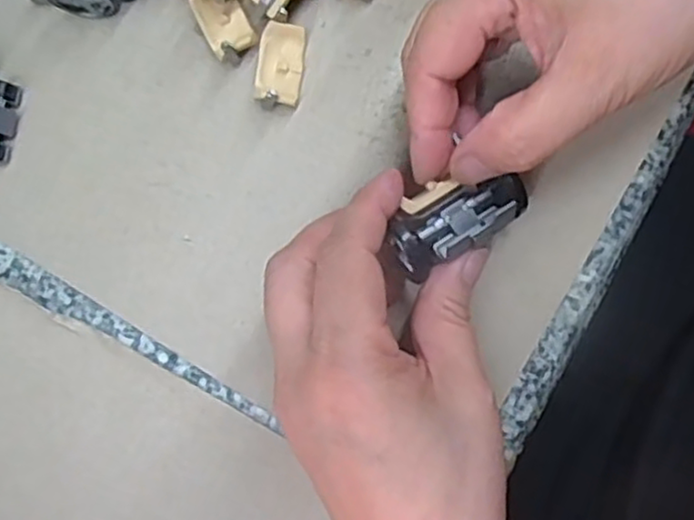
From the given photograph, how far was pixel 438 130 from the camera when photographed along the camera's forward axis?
23.6 centimetres

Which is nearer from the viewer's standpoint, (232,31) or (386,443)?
(386,443)

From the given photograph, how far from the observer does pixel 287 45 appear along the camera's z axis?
0.285 m

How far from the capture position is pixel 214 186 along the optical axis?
283mm

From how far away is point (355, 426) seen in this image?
0.198 metres

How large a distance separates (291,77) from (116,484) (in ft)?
0.542

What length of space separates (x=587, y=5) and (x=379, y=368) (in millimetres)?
116

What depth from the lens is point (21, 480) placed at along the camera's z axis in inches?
10.59

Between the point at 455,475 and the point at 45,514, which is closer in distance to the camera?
the point at 455,475

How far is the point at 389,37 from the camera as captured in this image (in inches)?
11.41

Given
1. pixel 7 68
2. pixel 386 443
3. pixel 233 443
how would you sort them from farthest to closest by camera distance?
pixel 7 68 → pixel 233 443 → pixel 386 443

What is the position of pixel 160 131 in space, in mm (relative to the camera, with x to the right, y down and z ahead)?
(-73, -51, 289)

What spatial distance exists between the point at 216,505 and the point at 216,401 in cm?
3.7

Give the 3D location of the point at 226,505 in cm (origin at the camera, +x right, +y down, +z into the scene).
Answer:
(-4.3, 8.8, 26.3)

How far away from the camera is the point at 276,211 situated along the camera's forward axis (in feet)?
0.922

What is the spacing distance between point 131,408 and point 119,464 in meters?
0.020

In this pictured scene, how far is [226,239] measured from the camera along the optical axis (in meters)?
0.279

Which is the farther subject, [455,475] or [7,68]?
[7,68]

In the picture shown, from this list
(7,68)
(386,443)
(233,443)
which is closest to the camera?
(386,443)

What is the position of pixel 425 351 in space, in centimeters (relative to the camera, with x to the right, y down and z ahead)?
(2.5, 2.9, 22.9)

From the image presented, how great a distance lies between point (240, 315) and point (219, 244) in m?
0.028

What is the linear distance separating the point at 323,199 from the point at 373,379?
101 mm

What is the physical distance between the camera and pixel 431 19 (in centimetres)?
21.8
